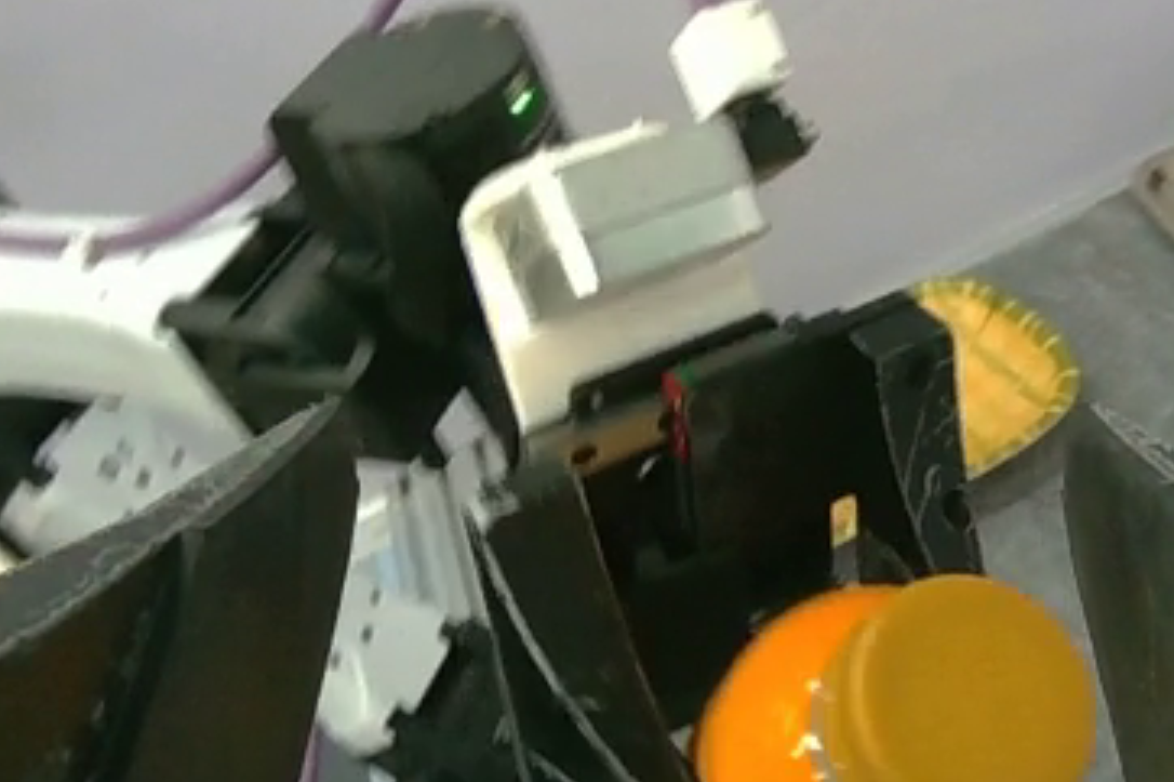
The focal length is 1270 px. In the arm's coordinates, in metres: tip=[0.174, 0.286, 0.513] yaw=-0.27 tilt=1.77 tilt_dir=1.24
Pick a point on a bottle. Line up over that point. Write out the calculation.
Bottle: pixel (896, 741)
Where the gripper would land: (853, 759)
Offset right in the image ≈ 0.008 m
Offset up in the image ≈ -0.002 m
Image right, in the arm's axes = (cos(yaw), sin(yaw)) = (cos(-0.27), sin(-0.27)) = (0.964, -0.267)
Image up, in the arm's axes = (-sin(yaw), cos(yaw)) = (0.267, 0.964)
Move = offset right × image right + offset up × image up = 0.008 × (0.964, -0.267) + (-0.002) × (0.267, 0.964) = (0.007, -0.004) m
New position = tip + move = (0.174, 0.286) + (0.007, -0.004) = (0.181, 0.282) m
Length of the move = √(0.007² + (-0.004)²) = 0.008 m
Lined up before moving (within 0.02 m)? 0.008 < 0.02, so yes
